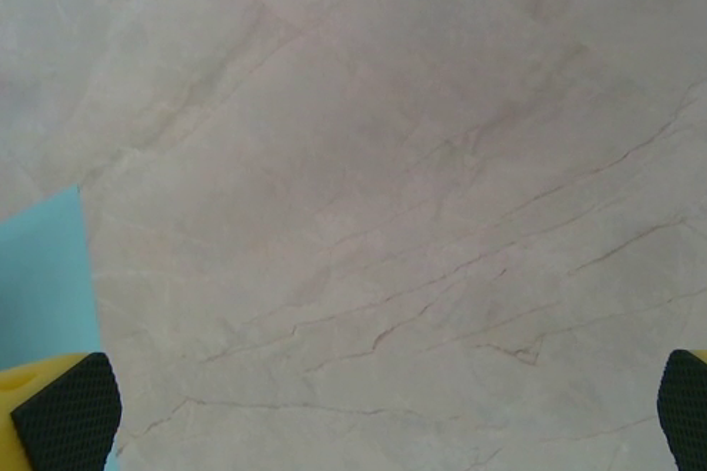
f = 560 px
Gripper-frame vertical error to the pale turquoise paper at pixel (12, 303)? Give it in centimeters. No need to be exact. Down: 12 cm.
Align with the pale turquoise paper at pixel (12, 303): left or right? Left.
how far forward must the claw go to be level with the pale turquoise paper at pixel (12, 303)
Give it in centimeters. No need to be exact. 16 cm.
